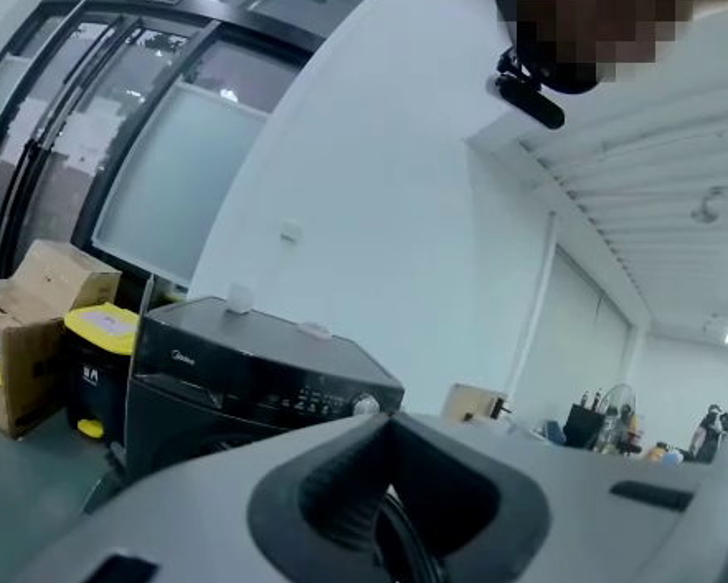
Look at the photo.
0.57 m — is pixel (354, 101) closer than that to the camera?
No.
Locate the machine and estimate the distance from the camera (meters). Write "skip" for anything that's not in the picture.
(226, 383), 0.43 m
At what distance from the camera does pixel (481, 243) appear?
1.63 m.
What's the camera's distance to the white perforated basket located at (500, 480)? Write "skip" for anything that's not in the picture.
skip
